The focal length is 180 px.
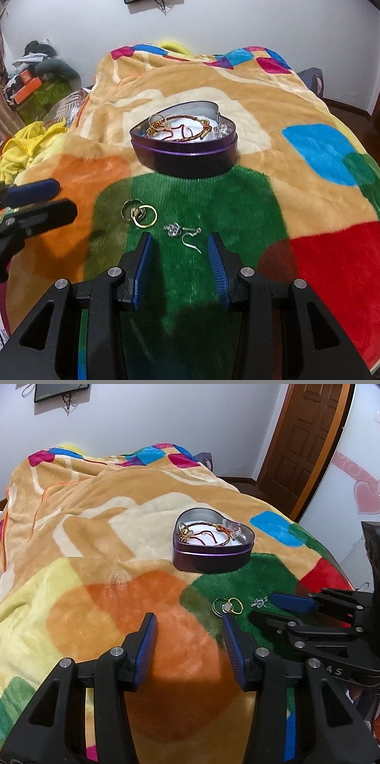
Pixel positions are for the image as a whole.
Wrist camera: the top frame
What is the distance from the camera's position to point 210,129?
0.526ft

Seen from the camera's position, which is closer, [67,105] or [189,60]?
[189,60]

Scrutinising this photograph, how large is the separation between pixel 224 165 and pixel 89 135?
0.199 m

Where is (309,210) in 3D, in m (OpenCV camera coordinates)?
(0.086, 0.014, 0.109)

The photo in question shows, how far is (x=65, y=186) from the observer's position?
0.465ft

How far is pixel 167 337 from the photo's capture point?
0.079 meters

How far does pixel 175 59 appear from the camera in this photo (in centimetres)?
52.2

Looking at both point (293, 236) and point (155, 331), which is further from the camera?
point (293, 236)

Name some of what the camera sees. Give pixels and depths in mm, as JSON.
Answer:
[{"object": "blanket", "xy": [315, 117], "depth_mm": 188}]

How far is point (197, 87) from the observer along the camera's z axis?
0.851 feet

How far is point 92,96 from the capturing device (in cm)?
49.0

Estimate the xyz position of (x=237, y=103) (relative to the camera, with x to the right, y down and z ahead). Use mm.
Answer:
(67, -120, 227)

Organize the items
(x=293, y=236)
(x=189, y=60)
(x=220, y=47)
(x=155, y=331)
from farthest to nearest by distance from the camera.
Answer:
(x=220, y=47)
(x=189, y=60)
(x=293, y=236)
(x=155, y=331)

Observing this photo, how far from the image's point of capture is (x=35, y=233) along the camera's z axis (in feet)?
0.245

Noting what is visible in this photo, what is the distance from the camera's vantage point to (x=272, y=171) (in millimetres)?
144

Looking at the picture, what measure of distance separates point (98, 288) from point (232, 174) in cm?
12.6

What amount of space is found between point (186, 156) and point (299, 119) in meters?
0.167

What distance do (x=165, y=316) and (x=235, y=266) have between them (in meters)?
0.052
